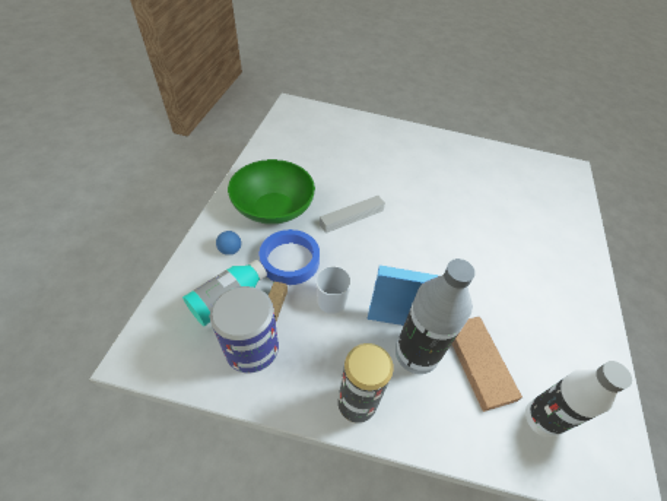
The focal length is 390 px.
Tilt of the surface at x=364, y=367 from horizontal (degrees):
0 deg
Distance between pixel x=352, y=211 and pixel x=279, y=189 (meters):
0.150 m
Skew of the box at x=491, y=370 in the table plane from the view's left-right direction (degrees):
76 deg
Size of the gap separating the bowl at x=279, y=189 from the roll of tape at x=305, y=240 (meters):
0.013 m
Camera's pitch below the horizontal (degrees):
51 deg
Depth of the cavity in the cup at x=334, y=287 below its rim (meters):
0.055 m
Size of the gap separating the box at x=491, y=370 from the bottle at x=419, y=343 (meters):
0.022 m
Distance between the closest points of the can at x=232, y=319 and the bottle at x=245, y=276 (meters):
0.027 m
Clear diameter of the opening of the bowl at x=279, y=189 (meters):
0.141 m
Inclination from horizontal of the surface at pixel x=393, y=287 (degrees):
90 deg
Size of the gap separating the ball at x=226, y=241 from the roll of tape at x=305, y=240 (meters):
0.033 m
